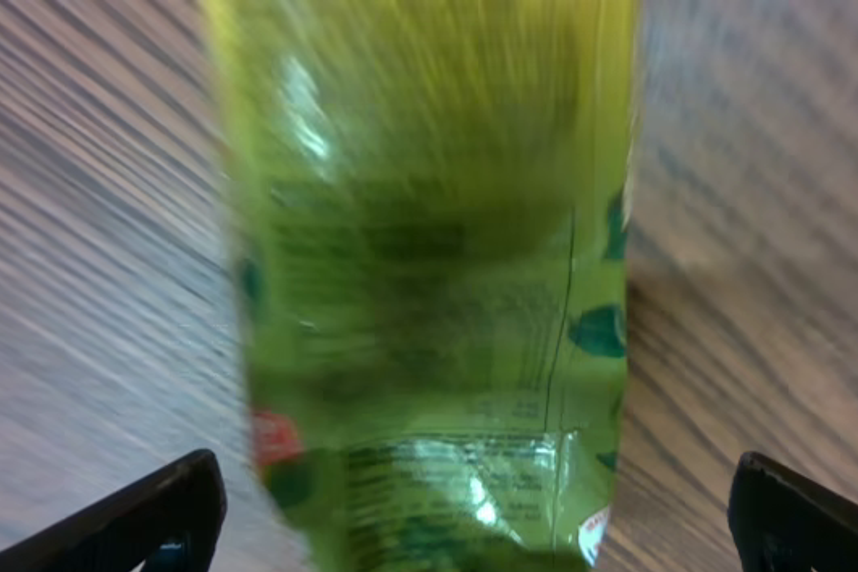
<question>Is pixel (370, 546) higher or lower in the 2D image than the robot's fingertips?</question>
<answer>lower</answer>
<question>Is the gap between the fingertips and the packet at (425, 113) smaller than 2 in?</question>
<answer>nope</answer>
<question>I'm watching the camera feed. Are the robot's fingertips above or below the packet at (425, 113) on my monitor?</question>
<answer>below</answer>
